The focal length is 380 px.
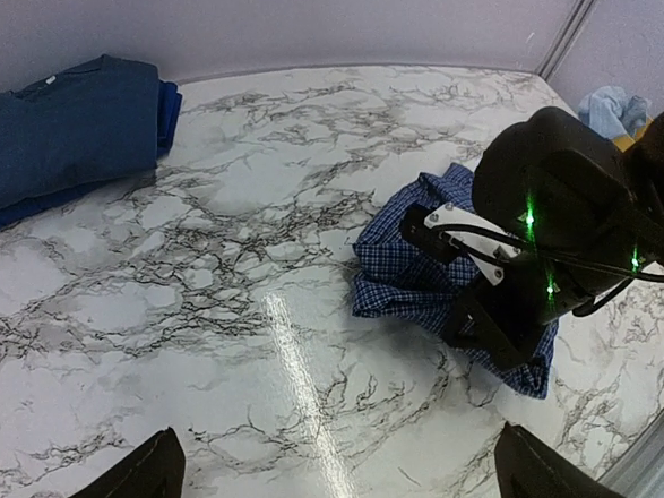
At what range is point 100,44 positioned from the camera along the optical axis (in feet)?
1.408

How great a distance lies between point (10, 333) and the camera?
288 mm

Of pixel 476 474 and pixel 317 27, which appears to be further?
pixel 317 27

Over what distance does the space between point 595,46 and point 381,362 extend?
874mm

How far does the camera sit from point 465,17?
0.618 meters

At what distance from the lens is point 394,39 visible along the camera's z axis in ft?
2.035

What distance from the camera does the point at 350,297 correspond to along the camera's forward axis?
0.377m

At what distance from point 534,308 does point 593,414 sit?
241mm

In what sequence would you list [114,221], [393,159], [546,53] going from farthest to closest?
[546,53] → [393,159] → [114,221]

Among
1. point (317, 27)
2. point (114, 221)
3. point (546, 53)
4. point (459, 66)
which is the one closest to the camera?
point (114, 221)

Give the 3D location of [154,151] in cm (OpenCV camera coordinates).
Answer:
(-19.2, -10.7, 37.5)

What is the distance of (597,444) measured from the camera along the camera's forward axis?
32.2 centimetres

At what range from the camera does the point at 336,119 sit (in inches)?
20.51

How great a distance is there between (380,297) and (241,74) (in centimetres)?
42.7

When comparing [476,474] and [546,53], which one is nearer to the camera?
[476,474]

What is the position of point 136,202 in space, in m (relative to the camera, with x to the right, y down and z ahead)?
(-0.223, -0.054, 0.396)

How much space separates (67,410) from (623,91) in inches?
37.61

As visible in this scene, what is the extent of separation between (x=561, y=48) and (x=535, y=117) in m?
0.842

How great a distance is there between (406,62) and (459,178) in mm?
324

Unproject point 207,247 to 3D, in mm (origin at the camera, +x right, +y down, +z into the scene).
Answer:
(-128, -2, 380)

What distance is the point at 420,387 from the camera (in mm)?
337

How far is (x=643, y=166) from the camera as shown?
0.532 ft

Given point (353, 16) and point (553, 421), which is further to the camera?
point (353, 16)
